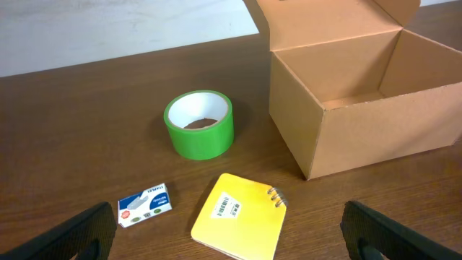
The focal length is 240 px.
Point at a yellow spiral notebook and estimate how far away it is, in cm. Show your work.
Position in the image: (238, 224)
Edges: (203, 207), (280, 229)
Size in the image = √((280 - 203)² + (229 - 207)²) = 80 px
Actual size ≈ 7.9 cm
Distance from the camera = focal length · actual size / size in the image = 240 · 7.9 / 80 = 23.7 cm
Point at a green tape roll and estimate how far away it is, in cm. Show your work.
Position in the image: (203, 143)
Edges: (170, 135), (231, 114)
Size in the image = √((231 - 170)² + (135 - 114)²) = 65 px
Actual size ≈ 8.0 cm
Distance from the camera = focal length · actual size / size in the image = 240 · 8.0 / 65 = 29.5 cm
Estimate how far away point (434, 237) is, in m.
0.22
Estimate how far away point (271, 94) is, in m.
0.34
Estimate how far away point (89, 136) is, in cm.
35.9
